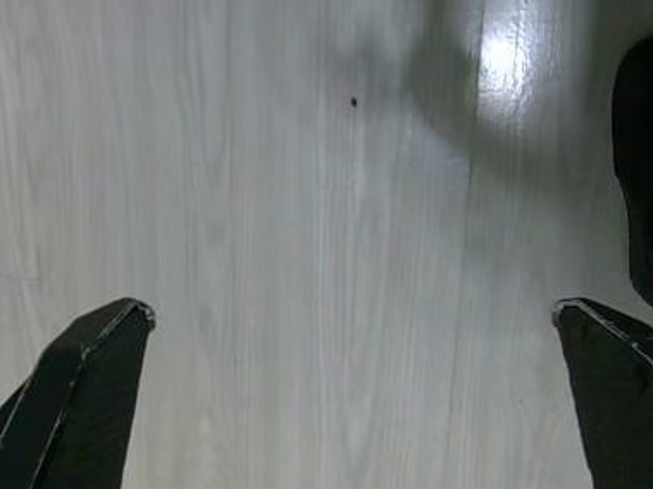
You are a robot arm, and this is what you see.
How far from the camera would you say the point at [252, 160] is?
Somewhere near 22.2 inches.
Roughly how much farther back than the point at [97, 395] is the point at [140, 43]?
The gap is 18.2 inches.
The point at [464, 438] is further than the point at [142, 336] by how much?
The point at [464, 438] is 19.4 inches farther back.
